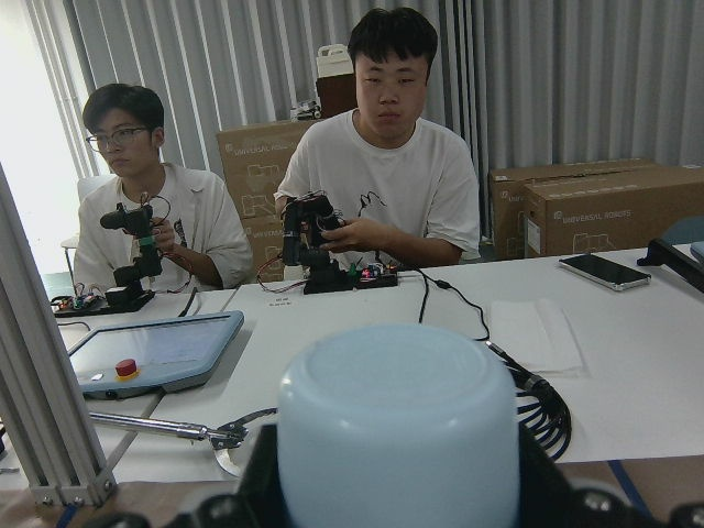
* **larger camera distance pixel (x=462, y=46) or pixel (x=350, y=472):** pixel (x=462, y=46)
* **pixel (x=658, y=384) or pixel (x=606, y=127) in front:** pixel (x=658, y=384)
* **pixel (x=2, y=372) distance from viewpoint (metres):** 0.41
